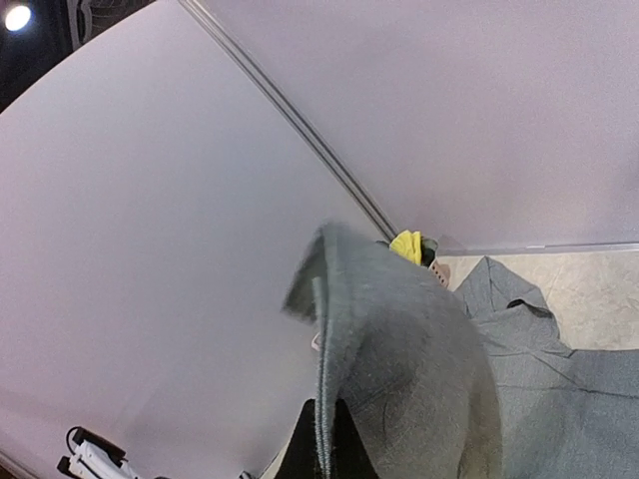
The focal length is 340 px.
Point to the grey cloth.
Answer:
(400, 369)

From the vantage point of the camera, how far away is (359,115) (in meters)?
0.68

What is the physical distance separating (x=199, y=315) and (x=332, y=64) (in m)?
0.57

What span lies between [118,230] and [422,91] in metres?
0.61

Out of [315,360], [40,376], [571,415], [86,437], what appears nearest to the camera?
[571,415]

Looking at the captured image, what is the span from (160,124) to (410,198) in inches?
22.88

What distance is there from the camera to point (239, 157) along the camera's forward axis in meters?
0.72

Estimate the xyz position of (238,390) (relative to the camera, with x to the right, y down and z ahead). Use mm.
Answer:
(-182, 334, 682)

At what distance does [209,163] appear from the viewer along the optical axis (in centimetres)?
67.9

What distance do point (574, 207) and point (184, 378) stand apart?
0.82 meters

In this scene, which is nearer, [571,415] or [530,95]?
[571,415]

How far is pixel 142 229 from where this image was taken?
599 mm

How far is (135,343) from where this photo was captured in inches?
22.62

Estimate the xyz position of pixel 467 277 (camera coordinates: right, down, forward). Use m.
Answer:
(0.316, 0.086, 0.687)

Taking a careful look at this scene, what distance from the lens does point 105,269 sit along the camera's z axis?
1.818 feet

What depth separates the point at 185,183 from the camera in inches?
25.60

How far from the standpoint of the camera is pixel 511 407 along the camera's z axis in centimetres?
42.1

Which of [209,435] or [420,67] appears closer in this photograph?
[420,67]
